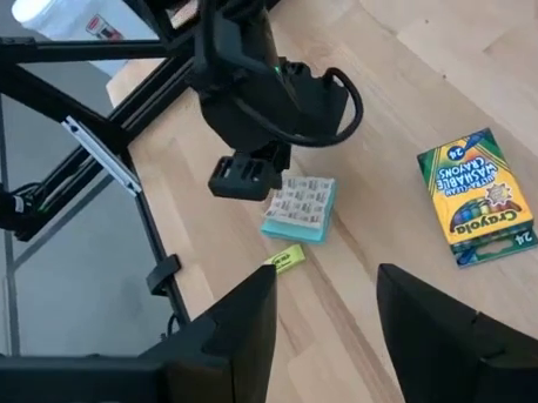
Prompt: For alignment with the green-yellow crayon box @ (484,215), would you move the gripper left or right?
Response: right

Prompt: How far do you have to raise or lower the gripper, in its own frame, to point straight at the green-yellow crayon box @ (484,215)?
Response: 6.4 centimetres down.

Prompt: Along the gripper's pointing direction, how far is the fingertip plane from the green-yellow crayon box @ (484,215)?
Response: 21.8 centimetres forward.

